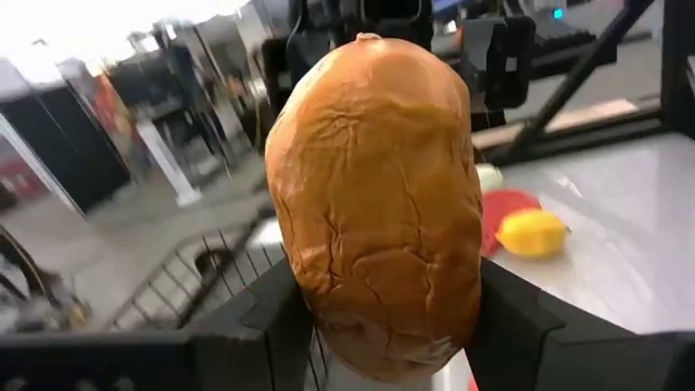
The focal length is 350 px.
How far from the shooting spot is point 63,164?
3991 mm

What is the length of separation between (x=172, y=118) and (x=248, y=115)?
814mm

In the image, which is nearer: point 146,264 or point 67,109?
point 146,264

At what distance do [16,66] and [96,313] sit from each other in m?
3.000

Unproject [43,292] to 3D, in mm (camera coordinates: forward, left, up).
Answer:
(2779, 2449, -750)

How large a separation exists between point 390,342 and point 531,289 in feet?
0.110

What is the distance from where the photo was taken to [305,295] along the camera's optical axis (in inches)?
3.15

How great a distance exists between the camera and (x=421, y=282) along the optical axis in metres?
0.076

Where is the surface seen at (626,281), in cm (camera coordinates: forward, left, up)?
(33.6, -26.6, -8.0)

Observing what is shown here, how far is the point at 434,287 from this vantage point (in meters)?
0.076

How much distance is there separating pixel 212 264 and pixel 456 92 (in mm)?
624

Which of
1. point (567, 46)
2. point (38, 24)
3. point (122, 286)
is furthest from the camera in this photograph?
point (38, 24)

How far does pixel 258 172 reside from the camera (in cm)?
380.5

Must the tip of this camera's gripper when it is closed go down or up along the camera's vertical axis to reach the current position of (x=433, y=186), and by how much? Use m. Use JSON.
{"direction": "up", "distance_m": 0.022}

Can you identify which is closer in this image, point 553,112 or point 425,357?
point 425,357

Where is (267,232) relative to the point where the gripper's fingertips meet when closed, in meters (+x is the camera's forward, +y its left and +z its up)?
(0.569, 0.170, -0.047)

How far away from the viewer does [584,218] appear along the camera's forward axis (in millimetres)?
423

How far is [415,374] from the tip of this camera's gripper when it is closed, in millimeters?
33

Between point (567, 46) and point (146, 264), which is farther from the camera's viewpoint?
point (146, 264)

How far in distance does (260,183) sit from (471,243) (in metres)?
3.544

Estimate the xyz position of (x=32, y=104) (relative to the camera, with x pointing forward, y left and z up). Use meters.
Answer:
(3.758, 3.440, 1.015)

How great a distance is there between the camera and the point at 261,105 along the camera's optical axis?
13.271 ft

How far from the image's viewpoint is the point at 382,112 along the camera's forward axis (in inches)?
2.76

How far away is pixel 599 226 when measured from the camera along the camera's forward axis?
0.405 m

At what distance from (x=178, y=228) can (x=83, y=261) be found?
3.493ft

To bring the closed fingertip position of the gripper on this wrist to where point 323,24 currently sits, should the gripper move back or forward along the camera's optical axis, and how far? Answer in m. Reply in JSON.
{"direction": "forward", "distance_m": 0.132}

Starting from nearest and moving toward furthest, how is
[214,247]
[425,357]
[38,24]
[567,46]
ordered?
[425,357], [214,247], [567,46], [38,24]
